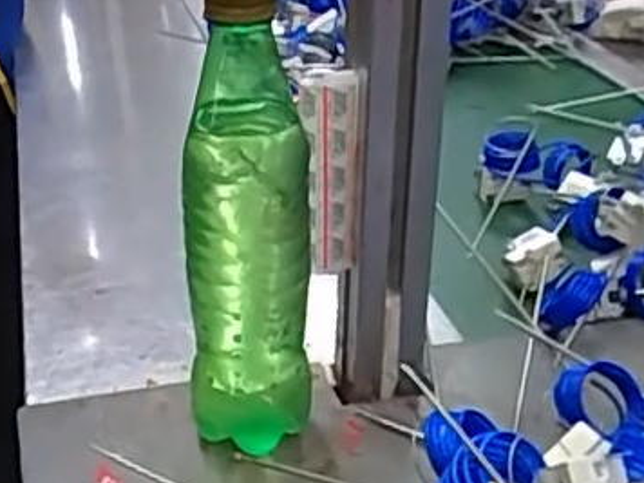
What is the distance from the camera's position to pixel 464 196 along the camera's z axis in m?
0.89

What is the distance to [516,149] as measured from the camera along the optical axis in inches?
31.34

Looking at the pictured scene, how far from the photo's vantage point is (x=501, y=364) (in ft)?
1.96

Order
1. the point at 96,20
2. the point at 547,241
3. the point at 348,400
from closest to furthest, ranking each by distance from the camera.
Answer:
the point at 348,400 < the point at 547,241 < the point at 96,20

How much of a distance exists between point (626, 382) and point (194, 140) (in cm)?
25.8

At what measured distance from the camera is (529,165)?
81.2cm

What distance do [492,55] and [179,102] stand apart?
0.56 metres

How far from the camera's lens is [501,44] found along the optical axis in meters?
1.14

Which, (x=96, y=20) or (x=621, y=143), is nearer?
(x=621, y=143)

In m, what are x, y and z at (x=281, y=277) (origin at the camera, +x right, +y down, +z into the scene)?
(-0.019, 0.017, 0.472)

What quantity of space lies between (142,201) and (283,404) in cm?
122.5

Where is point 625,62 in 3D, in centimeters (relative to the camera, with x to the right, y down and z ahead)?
(33.2, -19.7, 113.8)

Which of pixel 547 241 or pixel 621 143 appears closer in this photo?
pixel 547 241

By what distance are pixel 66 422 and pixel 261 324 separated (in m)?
0.14

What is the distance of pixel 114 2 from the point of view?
1513 mm

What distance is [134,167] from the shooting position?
5.468 feet

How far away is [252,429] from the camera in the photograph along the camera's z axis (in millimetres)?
515

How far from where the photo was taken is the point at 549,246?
0.69 m

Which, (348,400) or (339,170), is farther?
(348,400)

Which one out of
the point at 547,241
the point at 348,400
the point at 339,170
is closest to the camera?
the point at 339,170

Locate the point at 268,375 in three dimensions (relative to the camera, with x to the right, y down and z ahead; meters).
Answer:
(-0.026, 0.066, 0.499)

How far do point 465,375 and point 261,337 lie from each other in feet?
0.56

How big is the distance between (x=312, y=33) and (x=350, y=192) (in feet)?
1.68
